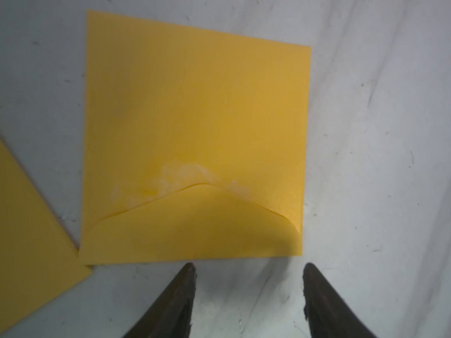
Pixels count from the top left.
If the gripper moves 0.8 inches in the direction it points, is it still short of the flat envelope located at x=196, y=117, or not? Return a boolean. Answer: true
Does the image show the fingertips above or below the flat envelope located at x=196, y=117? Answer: below
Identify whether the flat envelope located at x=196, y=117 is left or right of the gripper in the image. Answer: left
